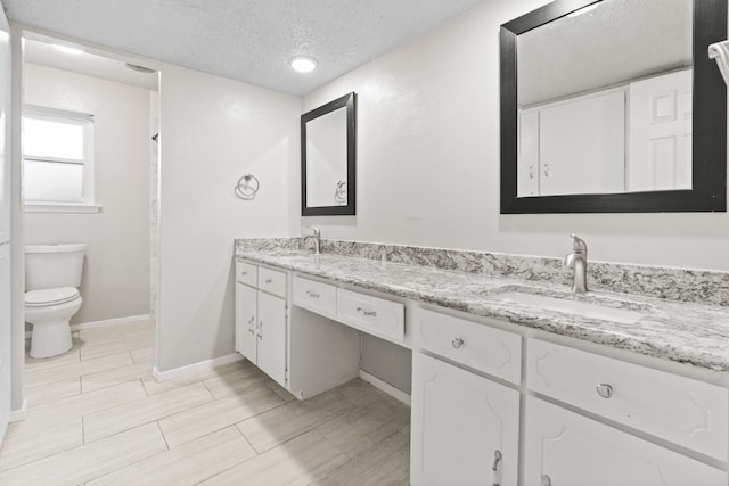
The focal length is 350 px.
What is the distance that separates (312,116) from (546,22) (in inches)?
68.5

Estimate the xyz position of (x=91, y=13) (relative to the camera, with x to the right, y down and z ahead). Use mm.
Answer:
(-1376, -1160, 1766)

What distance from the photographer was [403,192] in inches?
81.0

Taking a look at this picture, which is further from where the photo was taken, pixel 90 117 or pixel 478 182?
pixel 90 117

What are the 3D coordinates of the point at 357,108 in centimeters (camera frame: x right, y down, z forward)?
(-5, -91, 237)

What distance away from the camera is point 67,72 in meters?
3.06

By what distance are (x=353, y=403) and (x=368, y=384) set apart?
0.84 ft

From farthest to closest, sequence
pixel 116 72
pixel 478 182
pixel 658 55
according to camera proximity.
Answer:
pixel 116 72
pixel 478 182
pixel 658 55

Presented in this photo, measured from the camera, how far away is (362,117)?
233cm

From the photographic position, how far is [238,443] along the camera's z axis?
5.53 feet

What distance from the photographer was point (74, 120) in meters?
3.18

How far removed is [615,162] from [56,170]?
416cm

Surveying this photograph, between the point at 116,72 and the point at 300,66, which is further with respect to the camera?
the point at 116,72

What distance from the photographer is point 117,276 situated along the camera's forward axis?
3.37 meters

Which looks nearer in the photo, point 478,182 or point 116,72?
point 478,182

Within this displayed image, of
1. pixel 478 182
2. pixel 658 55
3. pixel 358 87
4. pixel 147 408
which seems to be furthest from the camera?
pixel 358 87

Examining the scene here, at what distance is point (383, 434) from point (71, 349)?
261 cm

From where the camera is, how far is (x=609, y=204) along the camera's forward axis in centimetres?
128

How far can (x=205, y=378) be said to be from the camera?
2.37m

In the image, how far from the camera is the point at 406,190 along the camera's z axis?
2043 mm

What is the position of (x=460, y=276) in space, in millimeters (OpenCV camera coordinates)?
(444, 152, 1615)

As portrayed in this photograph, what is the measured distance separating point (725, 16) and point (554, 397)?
1249mm

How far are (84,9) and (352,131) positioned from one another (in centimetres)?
151
